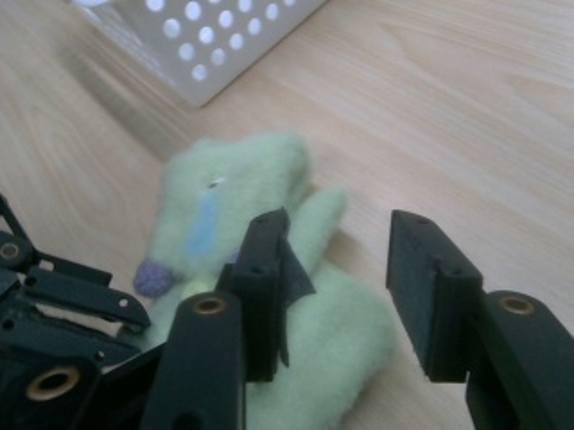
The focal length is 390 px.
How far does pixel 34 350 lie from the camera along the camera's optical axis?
11.9cm

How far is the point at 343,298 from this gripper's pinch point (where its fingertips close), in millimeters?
30

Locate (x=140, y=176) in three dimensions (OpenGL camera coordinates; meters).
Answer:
(-0.089, 0.024, -0.242)

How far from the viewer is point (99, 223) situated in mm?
234

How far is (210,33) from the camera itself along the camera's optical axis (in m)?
0.223

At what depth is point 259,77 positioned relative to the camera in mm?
250

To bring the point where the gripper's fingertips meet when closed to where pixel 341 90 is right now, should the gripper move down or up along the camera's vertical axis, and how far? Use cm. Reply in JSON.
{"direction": "up", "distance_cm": 7.8}

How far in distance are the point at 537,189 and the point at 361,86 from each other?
0.106 meters

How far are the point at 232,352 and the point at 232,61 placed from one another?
0.720 ft

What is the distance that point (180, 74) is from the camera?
22.7 centimetres

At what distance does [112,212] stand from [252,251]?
0.592ft

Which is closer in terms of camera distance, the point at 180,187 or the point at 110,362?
the point at 110,362

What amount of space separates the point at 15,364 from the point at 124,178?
146 mm

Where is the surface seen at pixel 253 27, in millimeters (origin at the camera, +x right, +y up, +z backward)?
(-20, 114, -238)

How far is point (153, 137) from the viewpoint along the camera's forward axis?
25.5 centimetres

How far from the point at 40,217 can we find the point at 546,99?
0.967 feet

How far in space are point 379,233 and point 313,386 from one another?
0.075m

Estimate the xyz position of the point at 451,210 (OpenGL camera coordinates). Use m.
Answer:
(0.072, 0.002, -0.169)

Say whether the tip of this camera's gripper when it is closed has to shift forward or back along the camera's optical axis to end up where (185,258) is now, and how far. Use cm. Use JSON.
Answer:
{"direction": "forward", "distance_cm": 3.9}

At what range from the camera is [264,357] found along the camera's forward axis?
75 millimetres

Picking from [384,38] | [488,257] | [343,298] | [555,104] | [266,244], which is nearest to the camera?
[266,244]

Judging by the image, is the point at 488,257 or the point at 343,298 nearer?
the point at 343,298

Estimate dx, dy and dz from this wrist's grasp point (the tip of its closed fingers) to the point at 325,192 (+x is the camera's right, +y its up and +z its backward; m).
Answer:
(0.003, 0.016, -0.053)

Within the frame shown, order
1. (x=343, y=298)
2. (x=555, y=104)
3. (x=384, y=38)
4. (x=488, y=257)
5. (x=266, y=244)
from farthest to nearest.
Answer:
(x=384, y=38)
(x=555, y=104)
(x=488, y=257)
(x=343, y=298)
(x=266, y=244)

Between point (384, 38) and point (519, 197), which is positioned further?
point (384, 38)

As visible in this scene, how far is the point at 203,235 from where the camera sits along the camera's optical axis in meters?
0.152

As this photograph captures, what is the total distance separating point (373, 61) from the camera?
0.739ft
